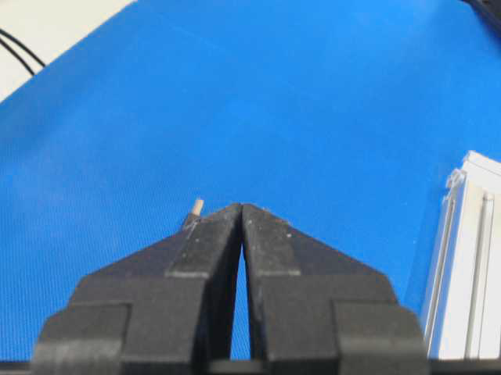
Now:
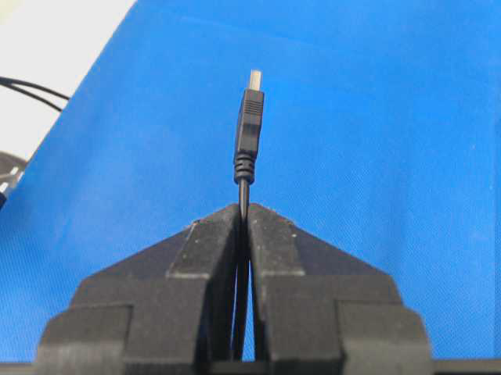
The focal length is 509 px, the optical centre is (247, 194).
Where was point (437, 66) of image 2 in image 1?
[385, 134]
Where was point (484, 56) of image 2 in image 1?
[427, 137]
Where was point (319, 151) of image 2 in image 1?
[264, 175]
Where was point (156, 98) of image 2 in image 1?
[128, 90]
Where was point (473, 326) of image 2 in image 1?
hidden
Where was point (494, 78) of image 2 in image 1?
[431, 156]
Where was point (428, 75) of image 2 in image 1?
[376, 138]
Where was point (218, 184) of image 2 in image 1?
[164, 178]
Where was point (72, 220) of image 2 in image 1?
[13, 173]
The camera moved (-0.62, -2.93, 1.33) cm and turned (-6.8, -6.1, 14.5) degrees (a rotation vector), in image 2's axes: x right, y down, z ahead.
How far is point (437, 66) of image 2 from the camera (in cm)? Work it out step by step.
Same point in image 1: (385, 134)
Lens distortion: small
With the camera's turn undone = (385, 134) rotated by (6.8, 6.1, -14.5) degrees = (420, 27)
Disparity in y = 27 - 66 = -39 px
Pixels from centre = 27 - 194 = -167 px
Depth = (focal length * move down - pixels from centre * move ahead) / disparity = (509 * (-2.93) - (-167) * 1.33) / (-39) = (-1491.37 - (-222.11)) / (-39) = -1269.26 / (-39) = 32.5 cm
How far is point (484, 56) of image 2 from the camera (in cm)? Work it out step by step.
Same point in image 1: (427, 137)
Lens distortion: small
With the camera's turn undone = (427, 137) rotated by (6.8, 6.1, -14.5) degrees = (466, 17)
Disparity in y = 17 - 56 = -39 px
Pixels from centre = 17 - 194 = -177 px
Depth = (focal length * move down - pixels from centre * move ahead) / disparity = (509 * (-2.93) - (-177) * 1.33) / (-39) = (-1491.37 - (-235.41)) / (-39) = -1255.96 / (-39) = 32.2 cm
